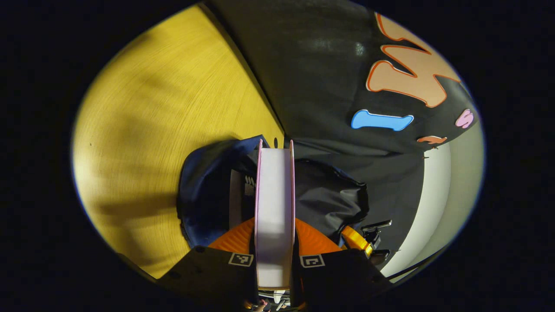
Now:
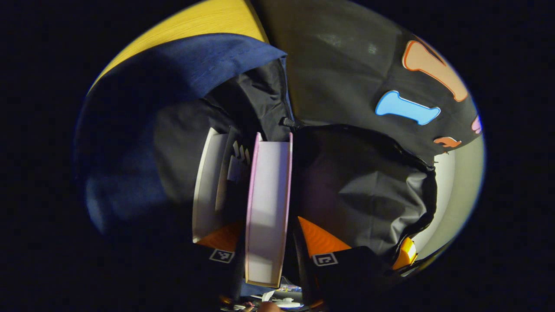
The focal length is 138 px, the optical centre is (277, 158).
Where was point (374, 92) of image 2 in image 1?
[346, 113]
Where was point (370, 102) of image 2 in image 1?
[346, 120]
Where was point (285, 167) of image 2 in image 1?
moved
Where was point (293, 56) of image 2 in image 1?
[277, 95]
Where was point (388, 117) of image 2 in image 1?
[364, 129]
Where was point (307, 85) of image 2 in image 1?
[291, 114]
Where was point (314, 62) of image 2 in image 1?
[293, 98]
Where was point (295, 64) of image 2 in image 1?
[279, 101]
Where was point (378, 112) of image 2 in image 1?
[354, 126]
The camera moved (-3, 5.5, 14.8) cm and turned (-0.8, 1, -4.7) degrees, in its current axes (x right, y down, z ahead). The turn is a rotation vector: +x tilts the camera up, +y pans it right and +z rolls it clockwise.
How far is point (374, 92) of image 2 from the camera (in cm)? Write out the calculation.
In image 1: (346, 113)
Lens distortion: too large to triangulate
Depth ≈ 30.4 cm
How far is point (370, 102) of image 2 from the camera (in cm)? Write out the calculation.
In image 1: (346, 120)
Lens distortion: too large to triangulate
Depth ≈ 35.5 cm
